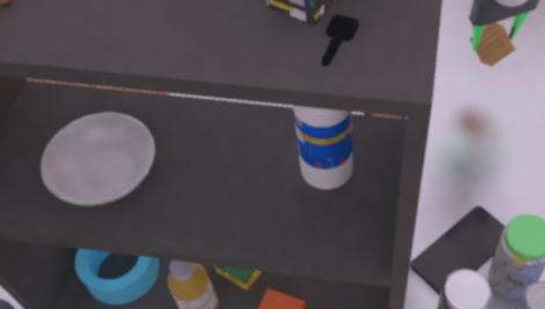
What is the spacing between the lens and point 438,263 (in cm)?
105.1

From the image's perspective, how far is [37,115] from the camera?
0.901 metres

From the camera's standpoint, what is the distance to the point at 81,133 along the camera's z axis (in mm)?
853

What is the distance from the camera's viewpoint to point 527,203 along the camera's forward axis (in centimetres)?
110.4

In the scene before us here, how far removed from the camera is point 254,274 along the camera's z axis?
1.044 meters

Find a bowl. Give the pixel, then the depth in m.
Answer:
[98, 159], 0.847 m

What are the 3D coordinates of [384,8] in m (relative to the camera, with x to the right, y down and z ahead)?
(0.086, -0.112, 0.541)

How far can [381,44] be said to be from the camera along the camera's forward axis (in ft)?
1.706

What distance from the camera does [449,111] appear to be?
4.027 ft

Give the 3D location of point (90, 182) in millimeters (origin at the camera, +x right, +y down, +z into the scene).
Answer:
(-207, 33, 829)

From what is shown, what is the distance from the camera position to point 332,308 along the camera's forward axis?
1.019 meters
